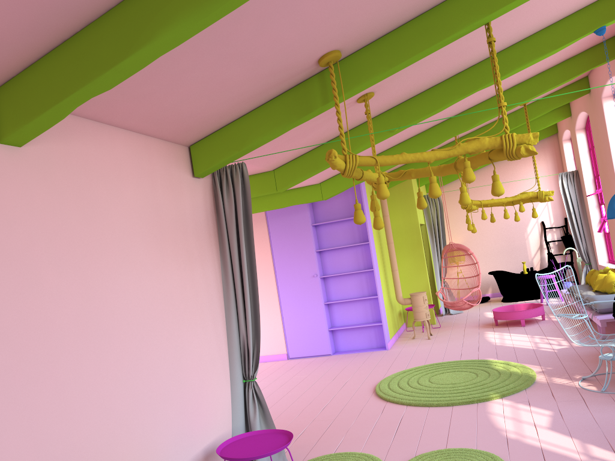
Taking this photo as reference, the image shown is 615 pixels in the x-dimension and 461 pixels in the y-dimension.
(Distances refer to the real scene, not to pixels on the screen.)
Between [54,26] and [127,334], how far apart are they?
1.96 m

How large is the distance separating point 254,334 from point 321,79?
2.38 meters

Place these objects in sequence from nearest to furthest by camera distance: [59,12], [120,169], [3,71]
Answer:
1. [59,12]
2. [3,71]
3. [120,169]

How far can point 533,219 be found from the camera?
13.4 metres

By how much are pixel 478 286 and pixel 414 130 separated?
4000 mm

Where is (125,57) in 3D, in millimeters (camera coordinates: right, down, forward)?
(-883, -869, 2579)

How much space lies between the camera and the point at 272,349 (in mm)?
9756

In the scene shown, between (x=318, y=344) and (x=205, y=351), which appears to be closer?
(x=205, y=351)

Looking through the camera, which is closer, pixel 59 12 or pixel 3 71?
pixel 59 12

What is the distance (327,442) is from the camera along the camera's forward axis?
16.8ft

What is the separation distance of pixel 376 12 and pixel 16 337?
3073 mm

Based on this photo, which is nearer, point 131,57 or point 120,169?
point 131,57

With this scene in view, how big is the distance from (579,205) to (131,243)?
10.3 meters

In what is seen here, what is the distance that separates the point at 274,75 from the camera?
4.08 metres

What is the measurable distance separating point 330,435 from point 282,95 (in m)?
3.31

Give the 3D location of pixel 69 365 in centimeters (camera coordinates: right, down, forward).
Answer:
(-137, 74, 305)

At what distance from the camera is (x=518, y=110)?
9533 millimetres

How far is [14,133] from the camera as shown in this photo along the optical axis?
2812 mm

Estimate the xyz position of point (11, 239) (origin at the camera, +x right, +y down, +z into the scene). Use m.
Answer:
(-1.57, 0.02, 2.81)

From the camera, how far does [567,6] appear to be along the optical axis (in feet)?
17.5

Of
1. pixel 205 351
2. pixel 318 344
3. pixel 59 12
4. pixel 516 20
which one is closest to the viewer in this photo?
pixel 59 12

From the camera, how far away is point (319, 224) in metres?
9.46

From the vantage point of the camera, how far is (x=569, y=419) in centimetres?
475
